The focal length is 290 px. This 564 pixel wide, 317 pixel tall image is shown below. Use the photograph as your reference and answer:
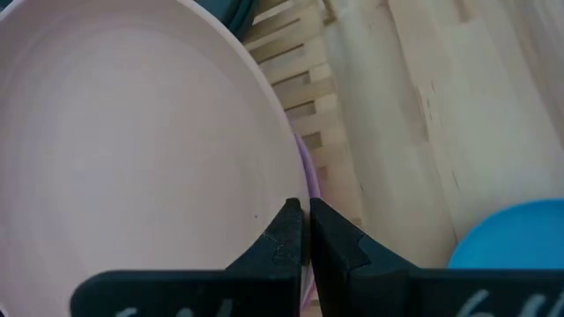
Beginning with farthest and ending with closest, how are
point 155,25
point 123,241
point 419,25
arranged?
point 419,25, point 123,241, point 155,25

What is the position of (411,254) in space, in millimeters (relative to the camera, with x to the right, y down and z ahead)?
(142, 103, 307)

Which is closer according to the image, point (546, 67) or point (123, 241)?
point (123, 241)

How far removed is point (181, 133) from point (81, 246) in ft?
0.284

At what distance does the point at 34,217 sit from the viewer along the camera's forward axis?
150 mm

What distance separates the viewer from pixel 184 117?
0.129 m

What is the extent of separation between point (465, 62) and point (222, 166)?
0.344m

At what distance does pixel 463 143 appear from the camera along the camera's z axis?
0.314 metres

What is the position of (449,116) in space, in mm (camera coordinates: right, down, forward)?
(196, -49, 328)

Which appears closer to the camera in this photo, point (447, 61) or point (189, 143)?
point (189, 143)

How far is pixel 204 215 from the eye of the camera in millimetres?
133

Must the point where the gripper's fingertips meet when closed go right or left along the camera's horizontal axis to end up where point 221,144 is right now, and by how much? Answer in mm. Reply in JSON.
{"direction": "left", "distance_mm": 37}

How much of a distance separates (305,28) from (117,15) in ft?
0.524

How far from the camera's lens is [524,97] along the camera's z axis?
301 millimetres

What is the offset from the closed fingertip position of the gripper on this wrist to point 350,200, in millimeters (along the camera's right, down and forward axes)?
(37, 9, 84)

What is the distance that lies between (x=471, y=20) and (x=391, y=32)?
0.304 feet

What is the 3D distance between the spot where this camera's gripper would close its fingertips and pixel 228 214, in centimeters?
4.0

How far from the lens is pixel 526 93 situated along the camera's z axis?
30.1 cm

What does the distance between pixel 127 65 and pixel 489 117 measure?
0.349 meters

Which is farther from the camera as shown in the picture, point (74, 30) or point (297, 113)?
point (297, 113)

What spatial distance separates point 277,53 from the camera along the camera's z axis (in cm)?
25.1

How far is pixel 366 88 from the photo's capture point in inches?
15.06

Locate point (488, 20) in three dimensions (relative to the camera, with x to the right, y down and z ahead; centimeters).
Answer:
(24.8, -16.6, 33.7)

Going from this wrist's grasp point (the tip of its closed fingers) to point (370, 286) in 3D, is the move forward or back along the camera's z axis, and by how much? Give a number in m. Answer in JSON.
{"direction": "back", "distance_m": 0.059}

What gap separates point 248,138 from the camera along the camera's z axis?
0.391ft

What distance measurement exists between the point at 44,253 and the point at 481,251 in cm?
34.5

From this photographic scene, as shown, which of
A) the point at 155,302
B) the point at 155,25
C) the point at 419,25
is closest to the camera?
the point at 155,302
